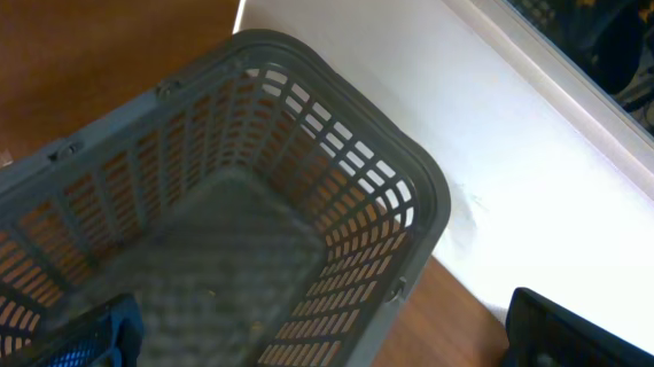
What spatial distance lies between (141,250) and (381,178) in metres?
0.332

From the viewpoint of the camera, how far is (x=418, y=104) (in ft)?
1.834

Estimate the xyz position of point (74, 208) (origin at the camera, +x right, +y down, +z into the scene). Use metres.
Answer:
(-0.224, 0.022, 0.328)

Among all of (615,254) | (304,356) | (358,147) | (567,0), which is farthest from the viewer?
(567,0)

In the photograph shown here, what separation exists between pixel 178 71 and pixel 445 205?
0.990 ft

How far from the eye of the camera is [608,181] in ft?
1.504

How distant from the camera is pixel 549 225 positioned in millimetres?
550

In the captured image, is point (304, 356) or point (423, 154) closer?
point (304, 356)

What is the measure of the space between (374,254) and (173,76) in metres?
0.288

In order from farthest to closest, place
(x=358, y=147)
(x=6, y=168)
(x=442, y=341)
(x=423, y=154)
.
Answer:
(x=442, y=341)
(x=358, y=147)
(x=423, y=154)
(x=6, y=168)

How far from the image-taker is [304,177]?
55.1 centimetres

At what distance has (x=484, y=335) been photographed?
0.702 metres

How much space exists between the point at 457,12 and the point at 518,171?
0.779ft

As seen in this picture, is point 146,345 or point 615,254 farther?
point 615,254

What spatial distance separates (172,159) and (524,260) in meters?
0.562

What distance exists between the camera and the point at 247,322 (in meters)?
0.516

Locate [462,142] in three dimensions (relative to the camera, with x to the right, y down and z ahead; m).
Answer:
(0.203, -0.061, 0.554)

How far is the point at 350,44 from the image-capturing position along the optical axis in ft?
1.851

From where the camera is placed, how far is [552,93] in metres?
0.432

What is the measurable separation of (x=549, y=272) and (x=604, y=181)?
204mm

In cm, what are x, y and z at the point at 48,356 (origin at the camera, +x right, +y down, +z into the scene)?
(-4.8, 3.0, 6.4)

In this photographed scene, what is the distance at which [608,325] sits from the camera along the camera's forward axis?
0.594 meters

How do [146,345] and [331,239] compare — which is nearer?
[146,345]
